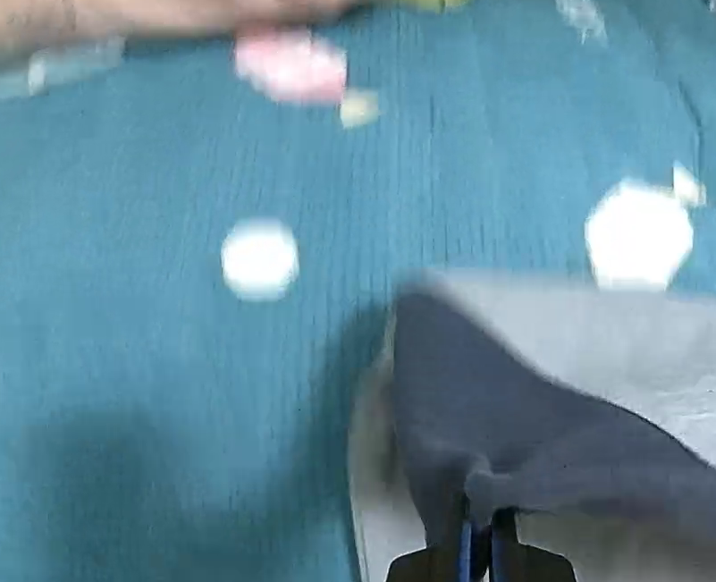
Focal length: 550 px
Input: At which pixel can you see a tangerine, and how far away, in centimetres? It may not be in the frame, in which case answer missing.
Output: missing
